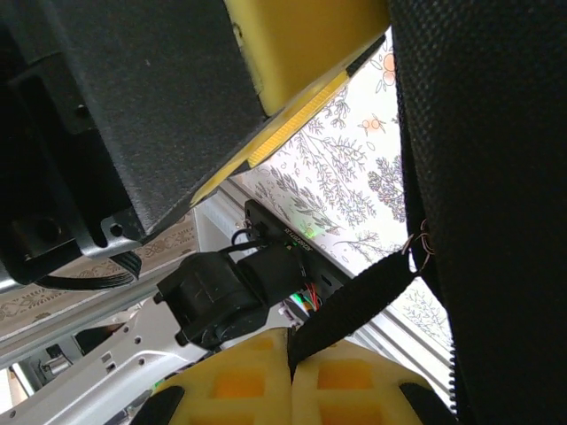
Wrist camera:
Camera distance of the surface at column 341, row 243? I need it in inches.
13.2 inches
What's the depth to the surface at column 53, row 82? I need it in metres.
0.071 metres
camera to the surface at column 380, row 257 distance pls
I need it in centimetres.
29.9 centimetres
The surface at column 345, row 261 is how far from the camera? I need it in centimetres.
34.2 centimetres
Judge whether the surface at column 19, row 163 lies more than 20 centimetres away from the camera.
no
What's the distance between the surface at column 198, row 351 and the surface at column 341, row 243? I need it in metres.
0.166 metres
